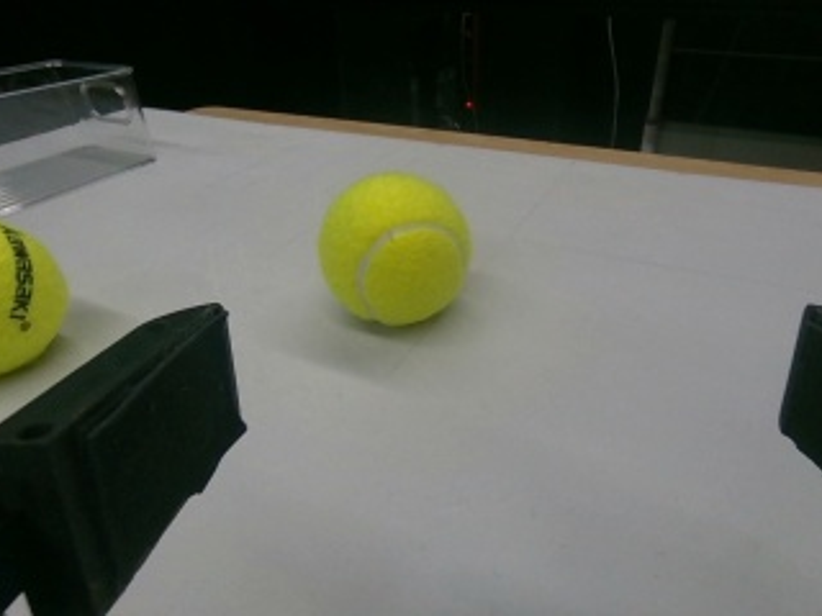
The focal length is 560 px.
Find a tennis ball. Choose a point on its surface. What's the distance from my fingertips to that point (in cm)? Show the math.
Where the fingertips would meet: pixel (505, 340), depth ≈ 11.2 cm
Tennis ball: pixel (396, 229), depth ≈ 21.9 cm
Forward = object depth - fingertip depth = 21.9 - 11.2 = 10.7 cm
Right of the fingertips ≈ -3.4 cm
Down from the fingertips ≈ -3.7 cm
Distance = √(forward² + right² + down²) = √(10.7² + (-3.4)² + (-3.7)²) = 11.8 cm
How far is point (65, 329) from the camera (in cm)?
26.1
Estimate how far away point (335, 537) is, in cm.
16.8
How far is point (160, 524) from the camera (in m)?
0.07
